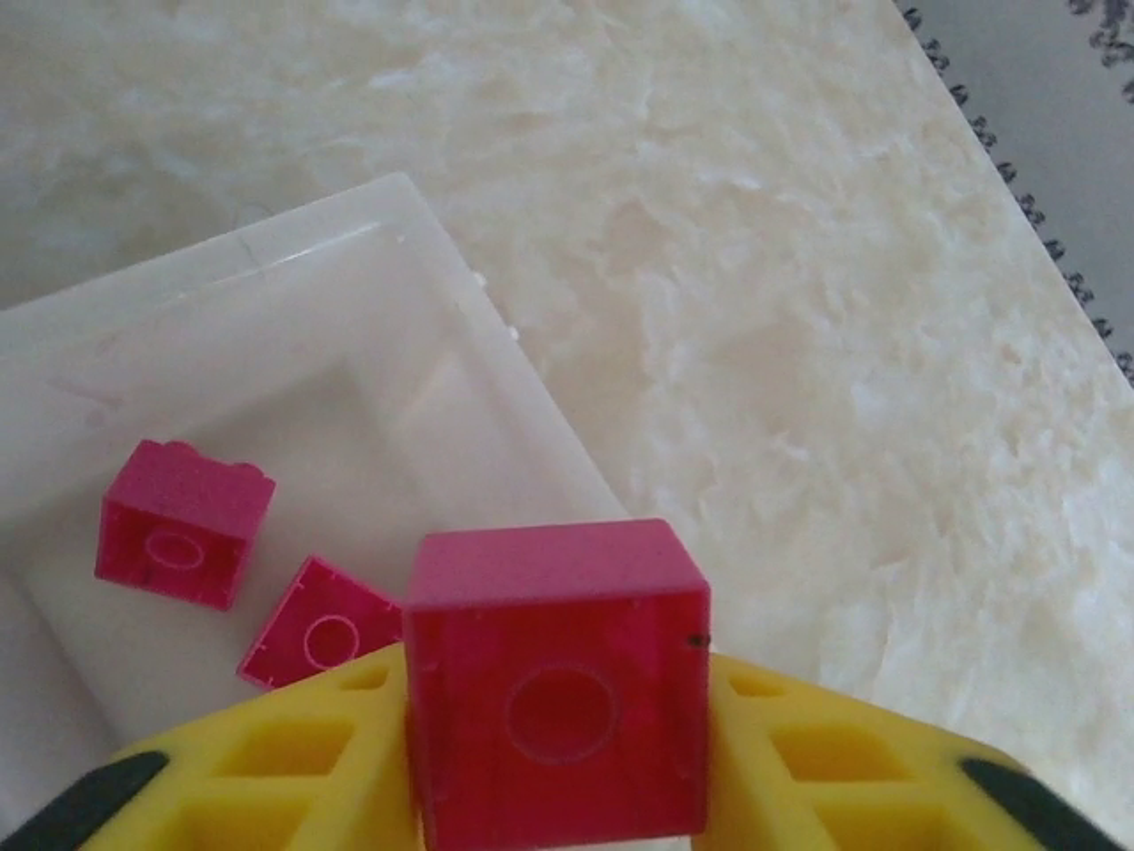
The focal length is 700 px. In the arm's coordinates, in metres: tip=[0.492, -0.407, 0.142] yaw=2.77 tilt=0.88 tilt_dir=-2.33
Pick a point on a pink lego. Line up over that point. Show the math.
Pink lego: pixel (559, 674)
Going straight down, the gripper lands at: (561, 685)
Error right in the image ~ -0.009 m
Error up in the image ~ 0.001 m
Image right, in the arm's axes = (cos(yaw), sin(yaw)) = (cos(2.77), sin(2.77)) = (-0.932, 0.363)
Image up, in the arm's axes = (-sin(yaw), cos(yaw)) = (-0.363, -0.932)
Move = error right * image right + error up * image up = -0.009 * (-0.932, 0.363) + 0.001 * (-0.363, -0.932) = (0.008, -0.004) m
Target = tip + move = (0.492, -0.407) + (0.008, -0.004) = (0.500, -0.411) m
Length of the move = sqrt(0.008**2 + (-0.004)**2) = 0.009 m
Lined up already (within 0.02 m)? 0.009 < 0.02, so yes
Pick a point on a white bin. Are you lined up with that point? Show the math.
White bin: pixel (459, 272)
Going straight down, the gripper lands at: (561, 685)
Error right in the image ~ -0.007 m
Error up in the image ~ 0.083 m
Image right, in the arm's axes = (cos(yaw), sin(yaw)) = (cos(2.77), sin(2.77)) = (-0.932, 0.363)
Image up, in the arm's axes = (-sin(yaw), cos(yaw)) = (-0.363, -0.932)
Move = error right * image right + error up * image up = -0.007 * (-0.932, 0.363) + 0.083 * (-0.363, -0.932) = (-0.024, -0.080) m
Target = tip + move = (0.492, -0.407) + (-0.024, -0.080) = (0.468, -0.487) m
Length of the move = sqrt((-0.024)**2 + (-0.080)**2) = 0.084 m
Lined up (within 0.02 m)? 0.084 >= 0.02, so no
